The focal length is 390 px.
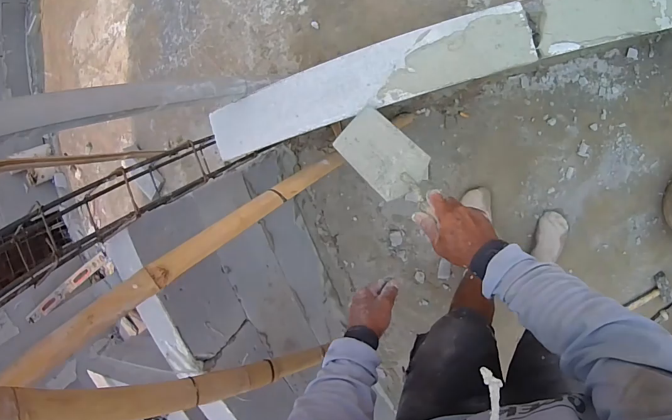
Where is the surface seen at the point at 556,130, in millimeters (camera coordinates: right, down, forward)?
(554, -195, 856)

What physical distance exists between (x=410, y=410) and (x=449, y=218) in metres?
0.335

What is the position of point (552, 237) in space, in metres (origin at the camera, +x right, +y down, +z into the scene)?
(0.572, 0.087, 0.925)

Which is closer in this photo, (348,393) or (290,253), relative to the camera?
(348,393)

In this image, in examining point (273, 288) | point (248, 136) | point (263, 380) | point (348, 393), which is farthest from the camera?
point (273, 288)

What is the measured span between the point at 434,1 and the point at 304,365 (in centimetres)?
87.4

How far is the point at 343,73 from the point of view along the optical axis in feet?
1.948

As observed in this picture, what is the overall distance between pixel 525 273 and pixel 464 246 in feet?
0.313

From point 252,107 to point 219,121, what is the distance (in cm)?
8.4

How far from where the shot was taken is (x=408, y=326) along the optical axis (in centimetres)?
115.5

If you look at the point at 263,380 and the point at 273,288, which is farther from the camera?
the point at 273,288

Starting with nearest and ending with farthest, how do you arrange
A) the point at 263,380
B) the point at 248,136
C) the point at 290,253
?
the point at 263,380
the point at 248,136
the point at 290,253

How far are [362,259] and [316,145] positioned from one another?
1.154ft

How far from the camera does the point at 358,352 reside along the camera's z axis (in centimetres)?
48.4

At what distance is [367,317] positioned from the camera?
0.541 meters

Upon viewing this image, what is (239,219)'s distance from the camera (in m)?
0.600

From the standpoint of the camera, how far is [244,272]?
0.855 meters

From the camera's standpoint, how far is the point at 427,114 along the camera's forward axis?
3.104 feet

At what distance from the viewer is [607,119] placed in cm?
79.6

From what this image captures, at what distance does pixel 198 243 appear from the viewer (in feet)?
1.812

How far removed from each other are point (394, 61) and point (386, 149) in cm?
13.8

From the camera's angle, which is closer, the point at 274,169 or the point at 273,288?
the point at 273,288

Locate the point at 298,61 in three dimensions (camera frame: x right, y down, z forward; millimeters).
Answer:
(-115, -399, 1010)
